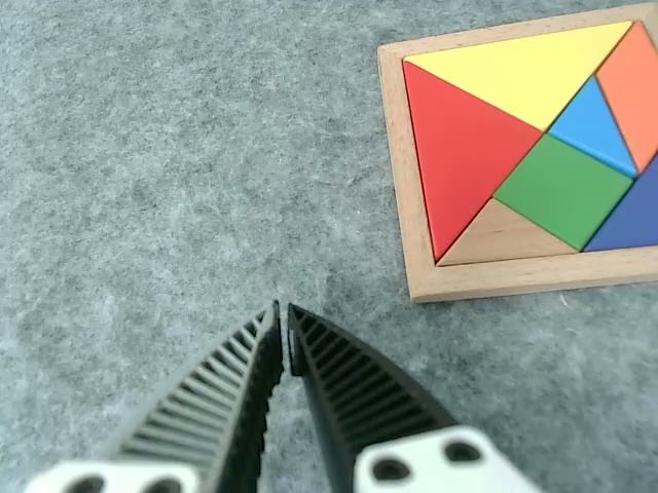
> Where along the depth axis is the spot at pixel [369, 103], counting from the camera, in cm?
19.8 centimeters
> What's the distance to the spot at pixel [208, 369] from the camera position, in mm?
105 millimeters
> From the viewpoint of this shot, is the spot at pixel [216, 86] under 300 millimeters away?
yes
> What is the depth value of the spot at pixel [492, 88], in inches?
7.2 inches
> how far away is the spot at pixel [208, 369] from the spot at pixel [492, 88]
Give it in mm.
151 millimeters
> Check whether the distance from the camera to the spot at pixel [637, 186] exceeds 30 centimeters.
no
